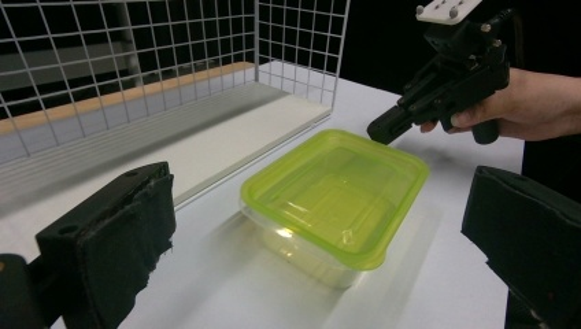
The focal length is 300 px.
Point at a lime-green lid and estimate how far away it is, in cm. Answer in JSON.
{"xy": [336, 191], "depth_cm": 29.7}
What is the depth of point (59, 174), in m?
0.271
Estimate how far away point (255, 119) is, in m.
0.395
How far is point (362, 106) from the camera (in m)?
0.499
